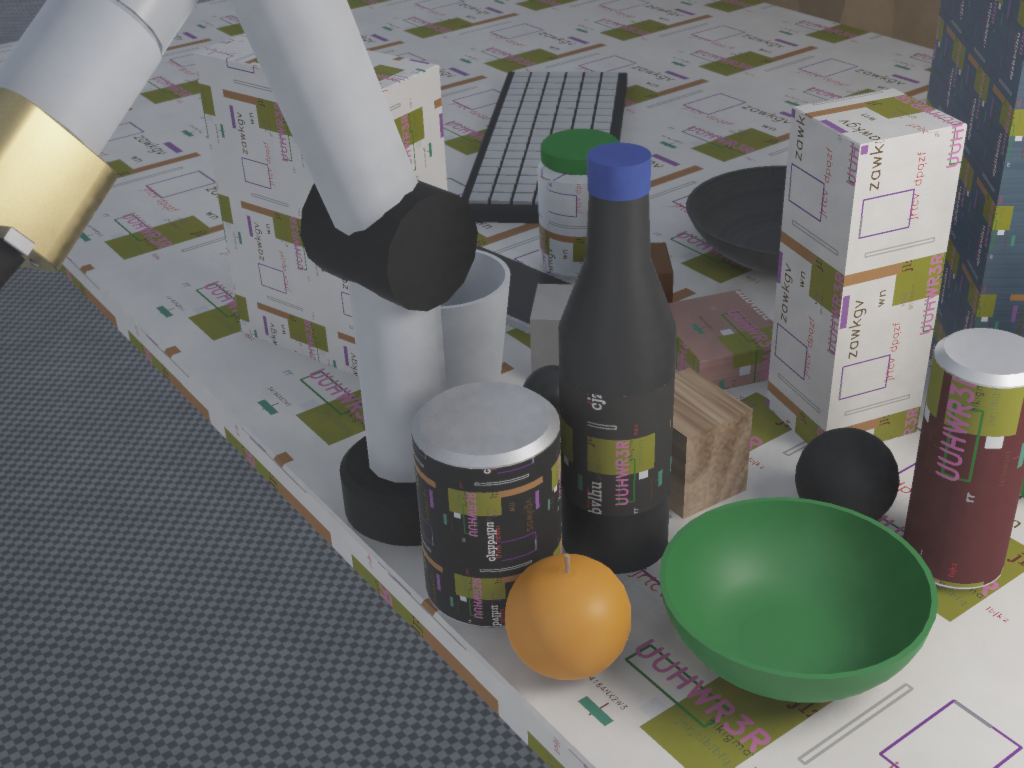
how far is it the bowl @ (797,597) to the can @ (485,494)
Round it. Approximately 7 inches.
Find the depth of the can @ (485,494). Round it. Approximately 24 inches.
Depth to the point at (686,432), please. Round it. Approximately 28 inches.
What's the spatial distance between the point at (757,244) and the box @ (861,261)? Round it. Approximately 12 inches.
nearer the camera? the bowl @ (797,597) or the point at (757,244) The bowl @ (797,597).
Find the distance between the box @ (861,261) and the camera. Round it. Approximately 28 inches.
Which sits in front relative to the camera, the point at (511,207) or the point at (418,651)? The point at (511,207).
